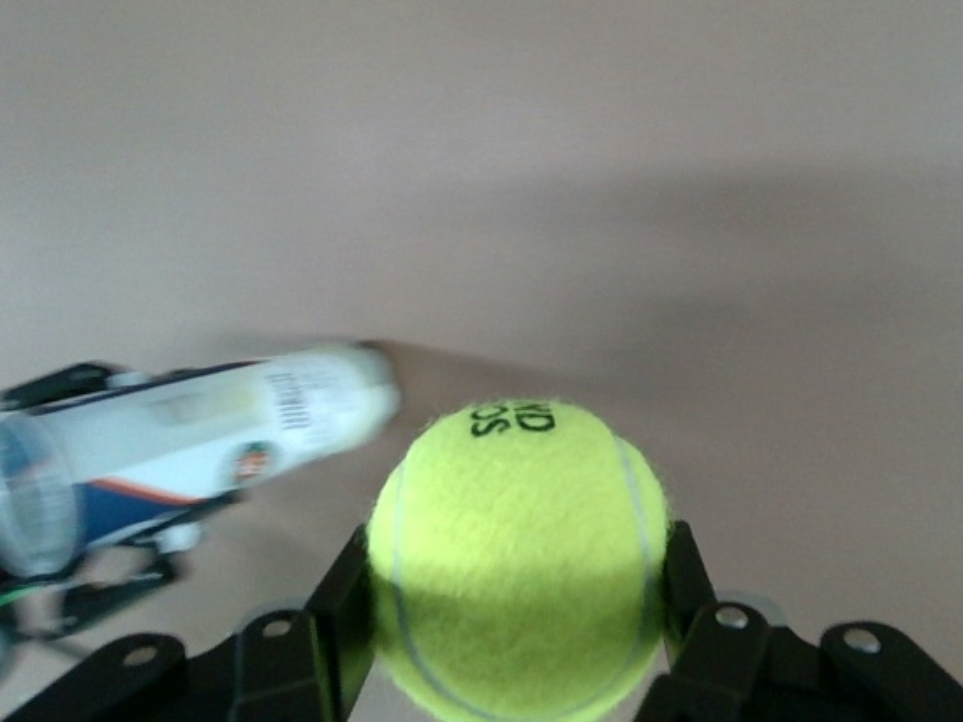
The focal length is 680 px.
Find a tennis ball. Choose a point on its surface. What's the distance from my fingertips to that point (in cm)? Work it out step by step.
Where the fingertips would meet: at (522, 550), depth ≈ 16.4 cm
Tennis ball: at (518, 523), depth ≈ 12.8 cm
Ahead = object depth − fingertip depth = 12.8 − 16.4 = -3.6 cm
Right of the fingertips ≈ 0.2 cm
Down from the fingertips ≈ -1.8 cm
Distance = √(ahead² + right² + down²) = √((-3.6)² + 0.2² + (-1.8)²) = 4.0 cm
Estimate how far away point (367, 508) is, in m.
0.512
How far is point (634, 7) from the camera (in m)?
0.350
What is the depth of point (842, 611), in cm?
35.3
